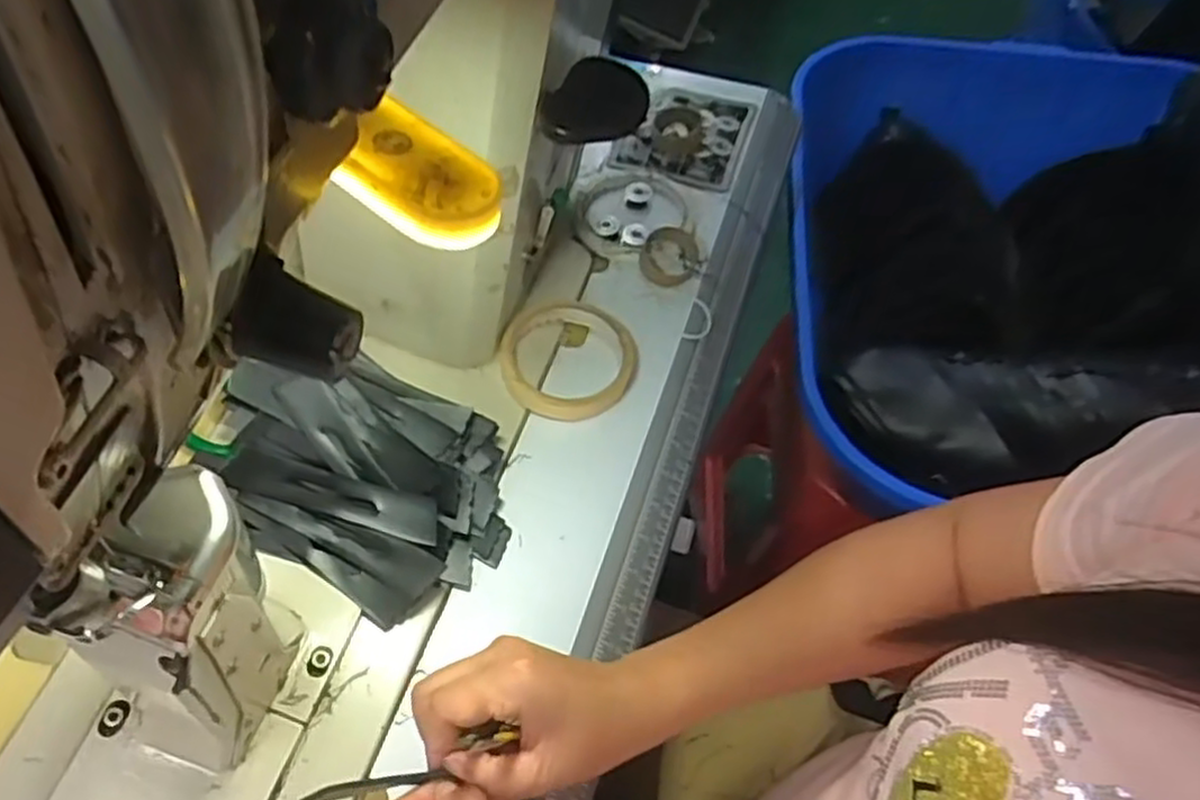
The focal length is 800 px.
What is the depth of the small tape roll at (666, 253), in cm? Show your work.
Endpoints: (638, 260), (701, 260)
Physical size ~ 4.7 cm
Size in pixels = 701 - 638 = 63 px
Distance from the camera = focal length * physical size / size in pixels = 800 * 4.7 / 63 = 59.7 cm
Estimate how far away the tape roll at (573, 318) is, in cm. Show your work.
Endpoints: (497, 361), (639, 361)
Physical size ~ 9.7 cm
Size in pixels = 639 - 497 = 142 px
Distance from the camera = focal length * physical size / size in pixels = 800 * 9.7 / 142 = 54.6 cm
